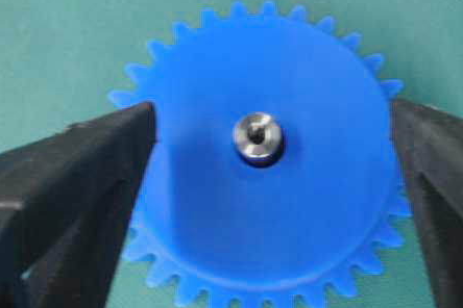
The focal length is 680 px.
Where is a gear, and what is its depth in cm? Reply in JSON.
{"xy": [251, 233], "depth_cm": 16.9}
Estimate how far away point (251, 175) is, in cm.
17.2
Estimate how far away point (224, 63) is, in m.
0.179
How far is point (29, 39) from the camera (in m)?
0.216
